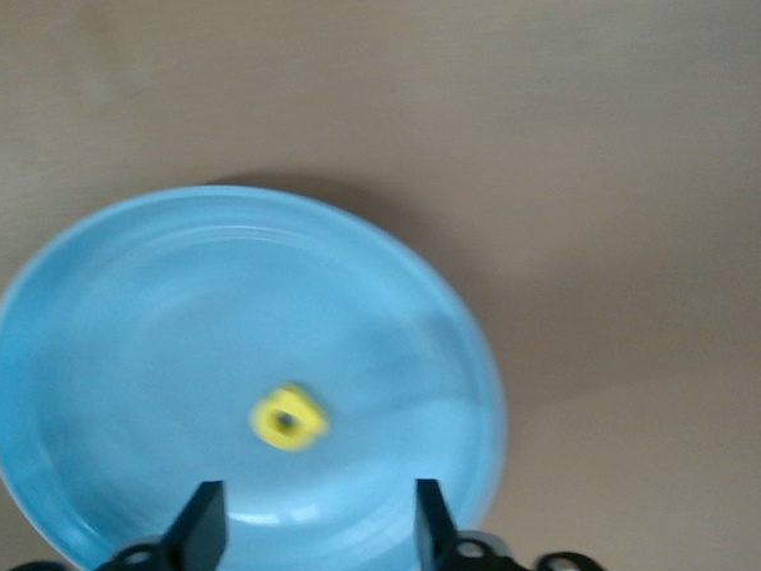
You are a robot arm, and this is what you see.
(1) Determine if the end effector, advanced 2 centimetres along its pointing direction, would still be short of the blue plate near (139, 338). Answer yes or no.
Solution: Yes.
(2) lateral/vertical alignment correction for the blue plate
[centimetres] Roughly is fine. Digits only. Use signs: + is right and up.
Solution: -7, 5
